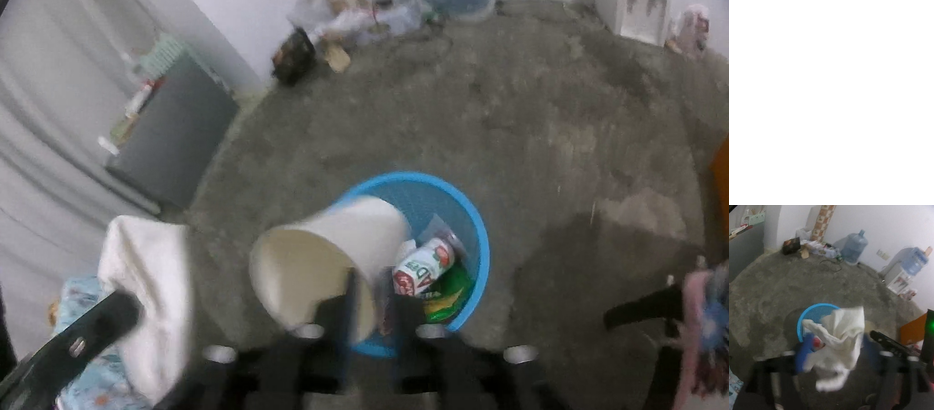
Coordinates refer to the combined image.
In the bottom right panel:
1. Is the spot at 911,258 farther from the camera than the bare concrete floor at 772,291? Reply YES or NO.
YES
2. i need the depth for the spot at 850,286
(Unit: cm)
Approximately 86.9 cm
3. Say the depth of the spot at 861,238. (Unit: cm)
Approximately 85.4 cm
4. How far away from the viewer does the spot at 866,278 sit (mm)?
Approximately 1050 mm
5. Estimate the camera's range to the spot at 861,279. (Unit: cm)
Approximately 99.0 cm
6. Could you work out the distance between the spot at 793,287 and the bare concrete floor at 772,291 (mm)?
Approximately 158 mm
